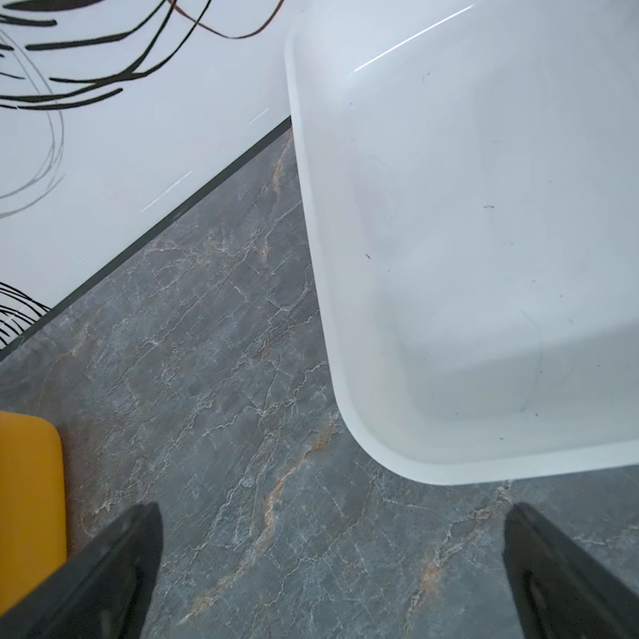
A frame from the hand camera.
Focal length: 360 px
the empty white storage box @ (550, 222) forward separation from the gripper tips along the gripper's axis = 17.9cm.
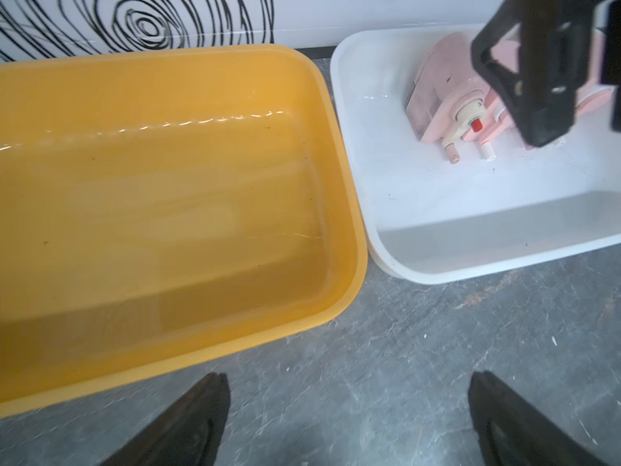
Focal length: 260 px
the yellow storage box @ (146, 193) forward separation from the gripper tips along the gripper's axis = 19.1cm.
